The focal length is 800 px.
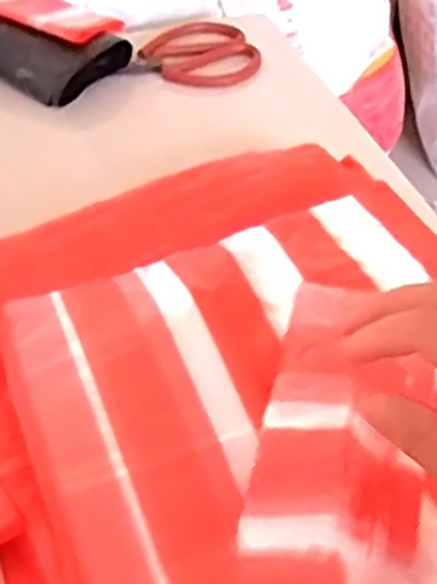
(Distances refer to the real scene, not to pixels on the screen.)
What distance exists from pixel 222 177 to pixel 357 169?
12.1 cm

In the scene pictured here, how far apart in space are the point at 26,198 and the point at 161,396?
26.7cm

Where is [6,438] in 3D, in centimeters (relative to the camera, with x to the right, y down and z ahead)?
(-13.1, 9.0, 48.3)

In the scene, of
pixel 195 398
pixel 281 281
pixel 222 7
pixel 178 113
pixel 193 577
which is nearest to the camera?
pixel 193 577

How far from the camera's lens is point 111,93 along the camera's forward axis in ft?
2.60

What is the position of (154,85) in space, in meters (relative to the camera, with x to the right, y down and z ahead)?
(-0.063, -0.201, 0.808)

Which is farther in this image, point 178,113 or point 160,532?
point 178,113

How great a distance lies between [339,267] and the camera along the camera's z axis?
0.56 meters

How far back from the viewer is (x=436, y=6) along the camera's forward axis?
49.41 inches

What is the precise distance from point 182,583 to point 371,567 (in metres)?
0.10

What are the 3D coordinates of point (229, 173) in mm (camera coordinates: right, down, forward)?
(8, -94, 654)

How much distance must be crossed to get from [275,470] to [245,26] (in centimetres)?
60.6

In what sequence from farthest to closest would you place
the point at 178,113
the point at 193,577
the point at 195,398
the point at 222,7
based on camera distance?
the point at 222,7
the point at 178,113
the point at 195,398
the point at 193,577

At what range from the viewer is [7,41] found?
81.3 cm

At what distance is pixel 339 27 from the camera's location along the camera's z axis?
1.14 m

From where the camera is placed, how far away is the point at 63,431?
46.2cm

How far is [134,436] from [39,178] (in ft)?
1.01

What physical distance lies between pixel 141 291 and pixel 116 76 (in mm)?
351

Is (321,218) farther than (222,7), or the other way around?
(222,7)

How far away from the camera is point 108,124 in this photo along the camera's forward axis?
75.3cm

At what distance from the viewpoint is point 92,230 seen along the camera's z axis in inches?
23.35

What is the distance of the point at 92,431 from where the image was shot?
0.46 meters

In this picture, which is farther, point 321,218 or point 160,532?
point 321,218
